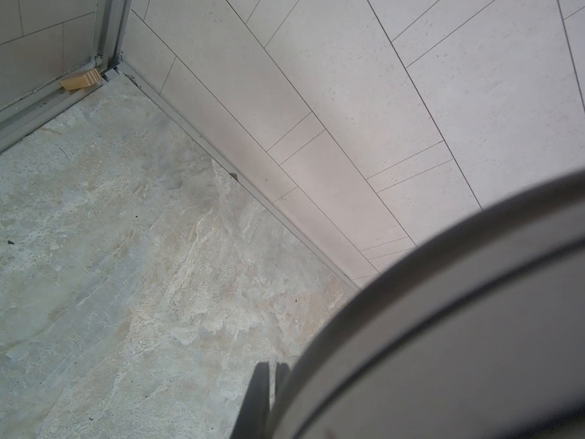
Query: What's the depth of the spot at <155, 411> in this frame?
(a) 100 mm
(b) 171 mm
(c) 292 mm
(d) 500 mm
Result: (c)
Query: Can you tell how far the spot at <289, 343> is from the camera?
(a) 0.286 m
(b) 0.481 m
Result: (b)
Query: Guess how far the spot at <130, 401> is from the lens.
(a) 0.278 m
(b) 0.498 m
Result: (a)
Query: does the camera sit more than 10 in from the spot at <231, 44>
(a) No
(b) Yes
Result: (b)
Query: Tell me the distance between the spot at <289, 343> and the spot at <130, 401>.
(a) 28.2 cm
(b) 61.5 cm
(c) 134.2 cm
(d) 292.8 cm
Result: (a)
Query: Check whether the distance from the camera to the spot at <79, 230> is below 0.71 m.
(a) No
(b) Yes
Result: (b)
